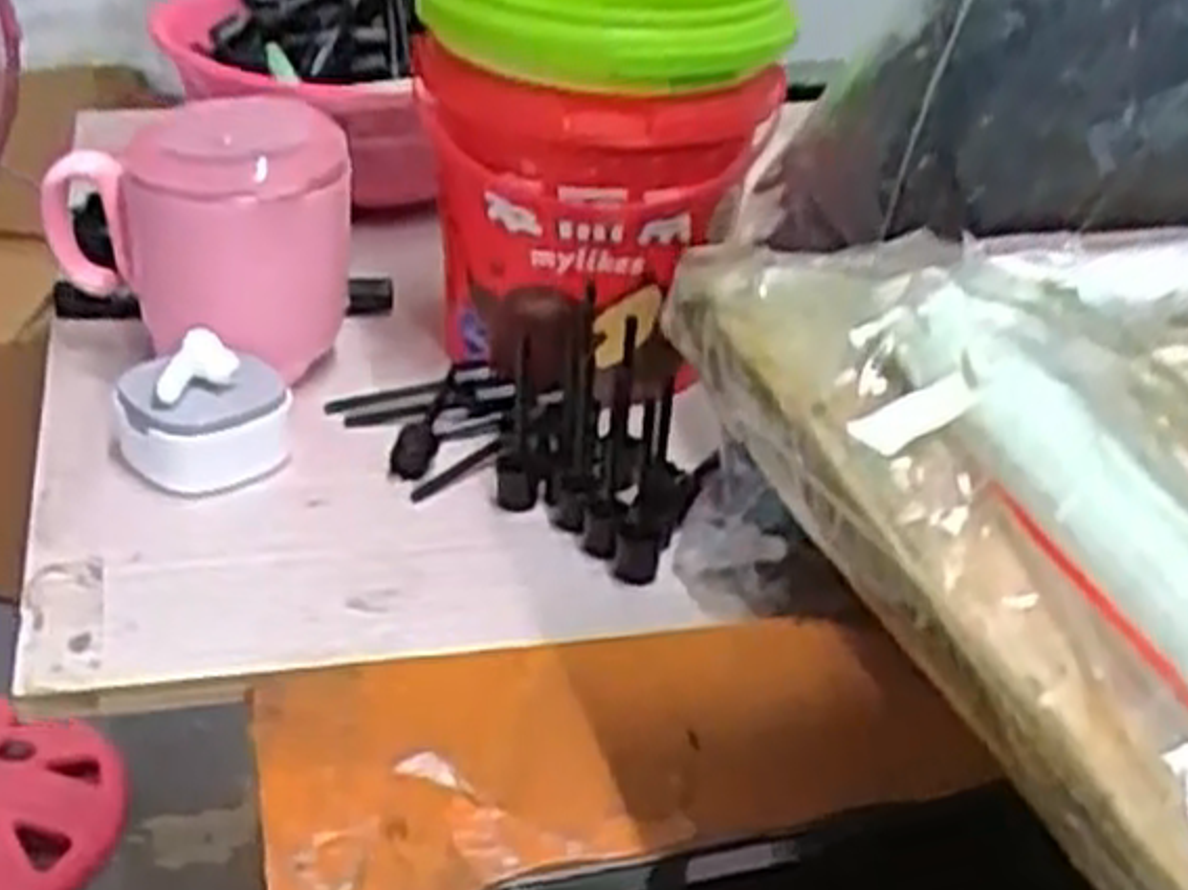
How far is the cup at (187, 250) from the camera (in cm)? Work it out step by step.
Opposite edges: (44, 235), (350, 235)
Real span: about 11.4 cm
Span in pixels = 350 - 44 = 306 px
Focal length: about 1550 px
Distance = focal length * real span / span in pixels = 1550 * 11.4 / 306 = 57.7 cm
